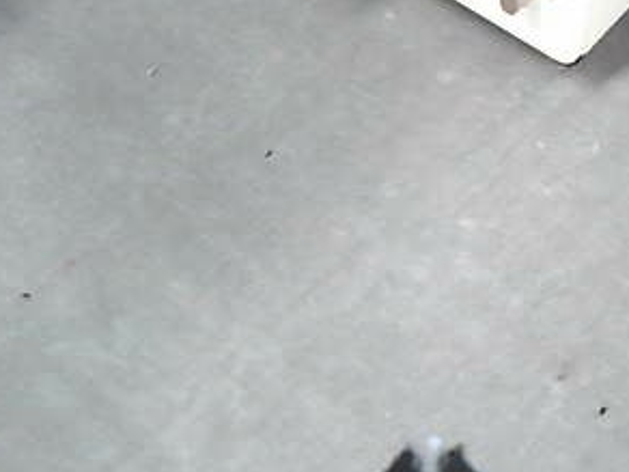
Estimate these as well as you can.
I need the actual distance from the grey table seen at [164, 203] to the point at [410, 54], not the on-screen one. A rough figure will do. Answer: 6in
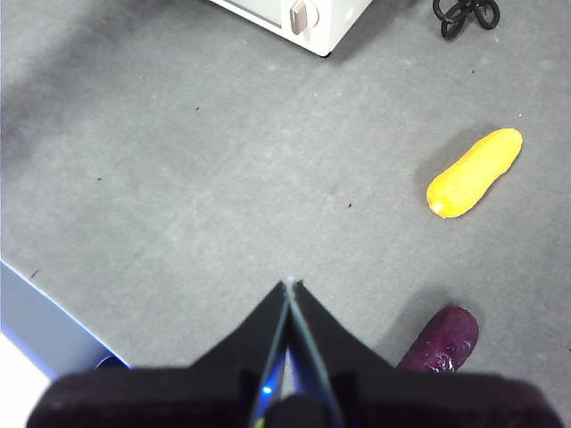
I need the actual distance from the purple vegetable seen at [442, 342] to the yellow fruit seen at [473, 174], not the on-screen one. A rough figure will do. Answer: 7in
